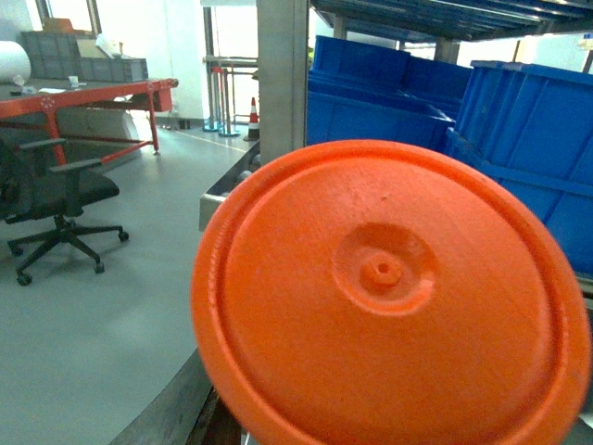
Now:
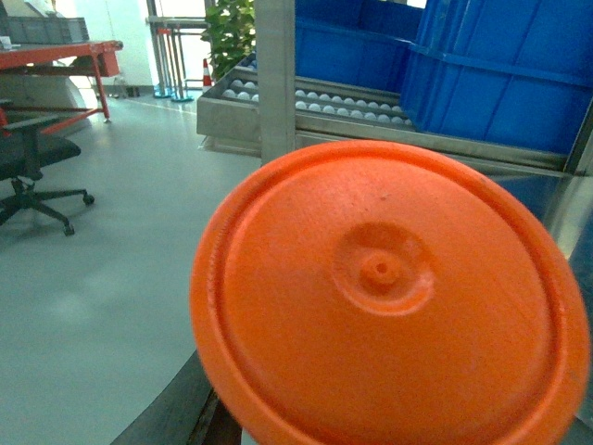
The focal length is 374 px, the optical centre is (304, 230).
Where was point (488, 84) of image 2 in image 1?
[534, 199]
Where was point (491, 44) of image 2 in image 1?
[539, 157]
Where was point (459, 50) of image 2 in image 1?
[499, 159]
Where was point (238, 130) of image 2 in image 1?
hidden
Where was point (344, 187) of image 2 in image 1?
moved
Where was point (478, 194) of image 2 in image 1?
on the gripper
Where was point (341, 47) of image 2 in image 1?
[374, 123]
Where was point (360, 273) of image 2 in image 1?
moved
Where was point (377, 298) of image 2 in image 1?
moved
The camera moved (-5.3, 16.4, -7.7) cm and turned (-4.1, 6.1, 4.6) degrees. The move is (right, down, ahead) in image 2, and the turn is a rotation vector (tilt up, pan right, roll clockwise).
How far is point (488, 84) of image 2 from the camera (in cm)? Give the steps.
Match in image 1: (534, 199)
Lens distortion: small
Without the rotation = (534, 199) rotated by (4.1, -6.1, -4.6) degrees = (480, 158)
Shift in y = 158 - 84 = 74 px
Pixels from centre = 158 - 230 = -72 px
Depth = (focal length × move down - pixels from centre × move ahead) / shift = (374 × 16.4 - (-72) × (-7.7)) / 74 = (6133.6 - 554.4) / 74 = 5579.2 / 74 = 75.4 cm
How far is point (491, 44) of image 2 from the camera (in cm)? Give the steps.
Match in image 1: (539, 157)
Lens distortion: small
Without the rotation = (539, 157) rotated by (4.1, -6.1, -4.6) degrees = (483, 117)
Shift in y = 117 - 44 = 73 px
Pixels from centre = 117 - 230 = -113 px
Depth = (focal length × move down - pixels from centre × move ahead) / shift = (374 × 16.4 - (-113) × (-7.7)) / 73 = (6133.6 - 870.1) / 73 = 5263.5 / 73 = 72.1 cm
